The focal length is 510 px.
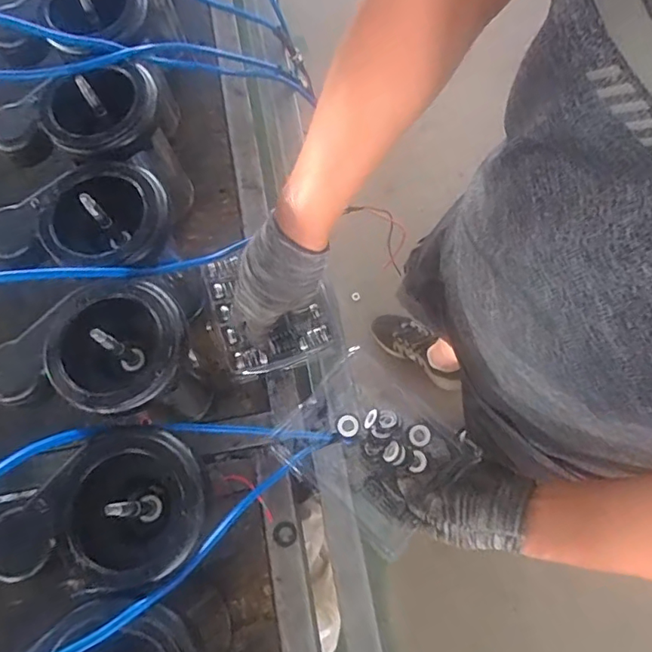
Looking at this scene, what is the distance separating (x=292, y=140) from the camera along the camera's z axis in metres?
0.699

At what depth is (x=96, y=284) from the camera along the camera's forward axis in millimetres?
453

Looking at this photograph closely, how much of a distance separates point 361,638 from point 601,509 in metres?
0.277

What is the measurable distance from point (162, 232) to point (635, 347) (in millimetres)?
400

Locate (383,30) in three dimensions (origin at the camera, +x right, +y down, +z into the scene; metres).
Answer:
(0.044, -0.223, 0.386)

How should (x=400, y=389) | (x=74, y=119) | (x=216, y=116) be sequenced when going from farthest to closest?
(x=400, y=389)
(x=216, y=116)
(x=74, y=119)

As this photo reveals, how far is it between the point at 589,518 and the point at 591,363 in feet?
0.731

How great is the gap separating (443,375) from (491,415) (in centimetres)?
74.1

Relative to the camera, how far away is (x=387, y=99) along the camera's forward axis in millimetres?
418

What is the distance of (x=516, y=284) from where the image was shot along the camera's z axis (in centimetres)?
34.0

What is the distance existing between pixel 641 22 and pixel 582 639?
2121mm

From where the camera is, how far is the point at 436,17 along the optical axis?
0.372 meters

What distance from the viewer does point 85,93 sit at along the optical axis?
49.5cm

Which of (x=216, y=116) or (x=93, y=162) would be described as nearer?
(x=93, y=162)

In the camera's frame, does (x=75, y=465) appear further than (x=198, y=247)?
No

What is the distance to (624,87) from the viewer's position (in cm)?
22.0

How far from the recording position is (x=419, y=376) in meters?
1.513

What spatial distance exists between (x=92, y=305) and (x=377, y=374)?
1.139m

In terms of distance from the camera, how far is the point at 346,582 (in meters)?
0.561

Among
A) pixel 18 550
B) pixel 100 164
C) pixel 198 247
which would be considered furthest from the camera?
pixel 198 247

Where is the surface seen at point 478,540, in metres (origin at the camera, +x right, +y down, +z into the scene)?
(0.139, 0.196, 0.467)

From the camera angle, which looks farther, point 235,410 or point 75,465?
point 235,410

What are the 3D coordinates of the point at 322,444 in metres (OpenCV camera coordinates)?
(-0.004, 0.129, 0.559)
